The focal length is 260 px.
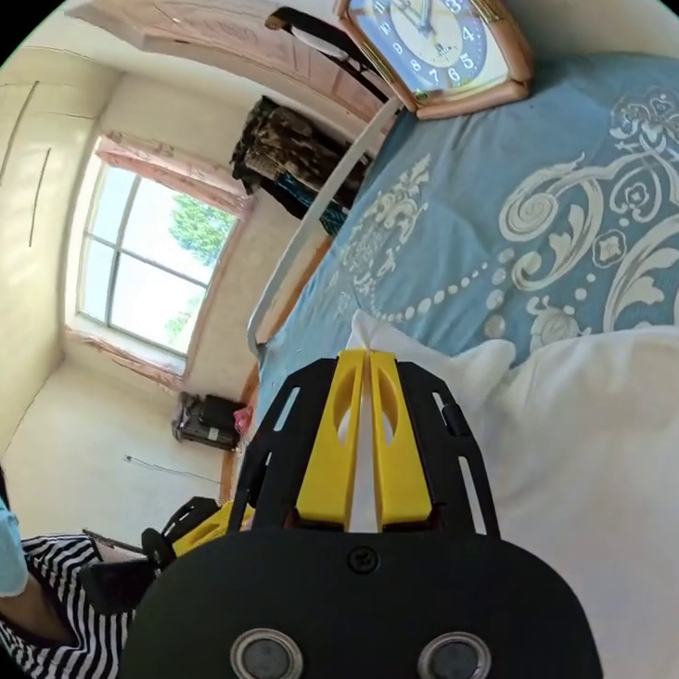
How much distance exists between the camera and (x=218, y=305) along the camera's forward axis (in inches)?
119.81

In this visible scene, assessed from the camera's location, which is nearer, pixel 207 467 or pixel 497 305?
pixel 497 305

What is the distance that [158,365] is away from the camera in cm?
319.2

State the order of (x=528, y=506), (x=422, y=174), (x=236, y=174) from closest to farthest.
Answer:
(x=528, y=506) < (x=422, y=174) < (x=236, y=174)

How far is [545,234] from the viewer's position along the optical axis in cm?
17.2

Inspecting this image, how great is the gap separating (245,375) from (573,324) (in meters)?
3.86

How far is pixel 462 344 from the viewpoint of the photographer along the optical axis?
22.1cm

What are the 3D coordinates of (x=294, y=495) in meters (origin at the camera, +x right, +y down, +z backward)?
(-0.013, 0.040, -0.060)

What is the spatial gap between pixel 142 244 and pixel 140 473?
2984 millimetres

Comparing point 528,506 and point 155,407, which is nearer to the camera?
point 528,506

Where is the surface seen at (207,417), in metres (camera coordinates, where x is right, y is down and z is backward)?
(-1.950, 1.094, -3.453)

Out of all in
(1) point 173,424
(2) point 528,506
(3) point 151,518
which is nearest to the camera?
(2) point 528,506

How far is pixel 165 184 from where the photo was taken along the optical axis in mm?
2097

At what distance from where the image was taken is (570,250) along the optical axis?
0.15m

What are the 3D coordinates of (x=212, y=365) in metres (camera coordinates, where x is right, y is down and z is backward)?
(-1.812, 0.345, -3.496)

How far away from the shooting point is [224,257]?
2.73 m

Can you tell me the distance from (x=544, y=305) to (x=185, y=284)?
3.56m

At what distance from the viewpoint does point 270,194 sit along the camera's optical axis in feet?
7.17

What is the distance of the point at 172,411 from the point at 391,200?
13.998 ft

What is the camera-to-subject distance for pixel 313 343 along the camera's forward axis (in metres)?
0.55

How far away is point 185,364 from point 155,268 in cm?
140.9

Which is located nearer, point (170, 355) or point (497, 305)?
point (497, 305)

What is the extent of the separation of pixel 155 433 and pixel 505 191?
4410 mm
